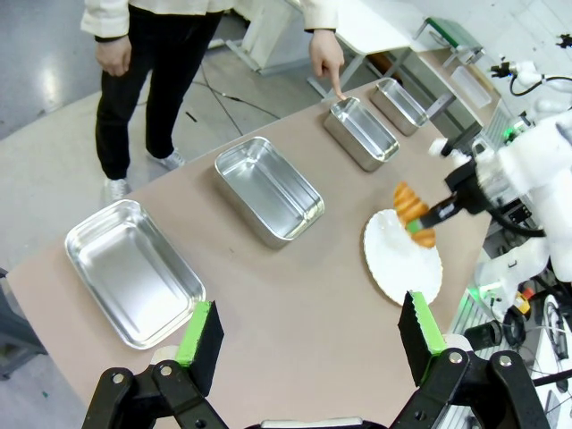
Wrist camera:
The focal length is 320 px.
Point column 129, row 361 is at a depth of thirty-seven centimetres.
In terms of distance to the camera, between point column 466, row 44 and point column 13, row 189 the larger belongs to point column 466, row 44.
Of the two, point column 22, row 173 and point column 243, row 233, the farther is point column 22, row 173.
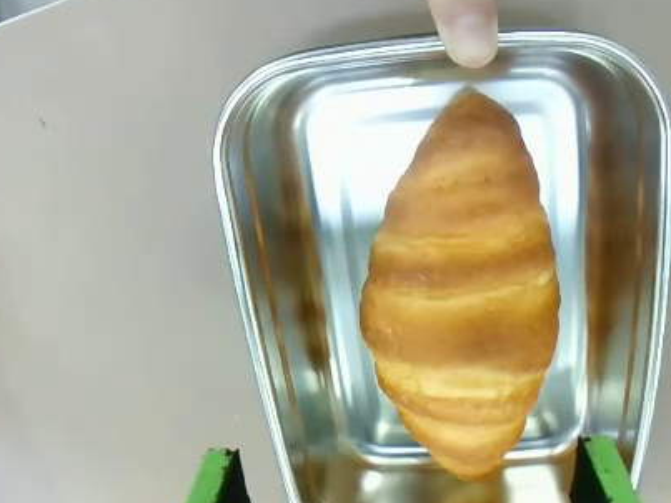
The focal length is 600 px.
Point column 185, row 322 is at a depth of twenty-five centimetres.
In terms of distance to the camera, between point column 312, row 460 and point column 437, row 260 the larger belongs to point column 312, row 460.
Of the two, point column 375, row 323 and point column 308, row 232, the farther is point column 308, row 232.
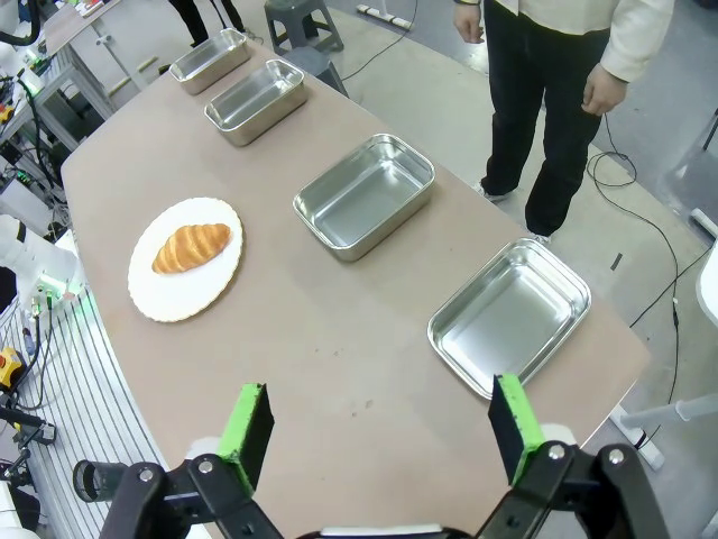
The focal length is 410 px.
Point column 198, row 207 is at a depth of sixty-four centimetres.
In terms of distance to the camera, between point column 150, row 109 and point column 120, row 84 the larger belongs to point column 120, row 84.
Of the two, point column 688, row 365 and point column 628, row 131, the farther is point column 628, row 131.
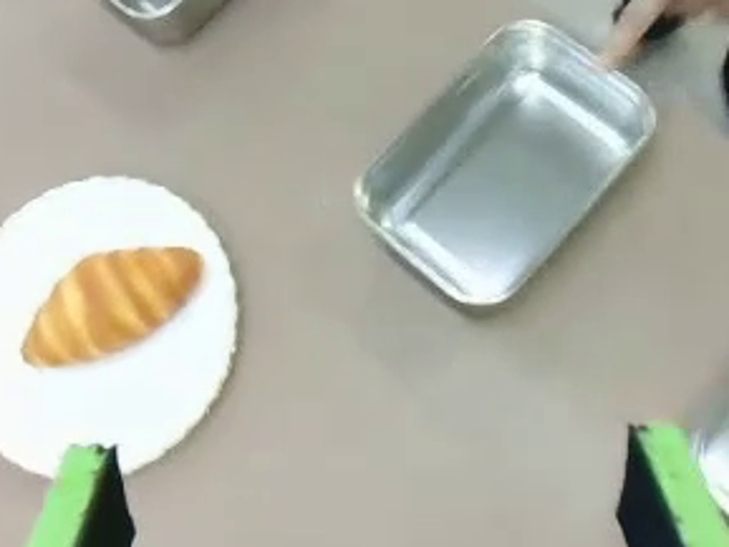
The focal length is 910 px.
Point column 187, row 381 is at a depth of sixty centimetres.
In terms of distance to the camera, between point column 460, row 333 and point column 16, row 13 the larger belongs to point column 16, row 13.
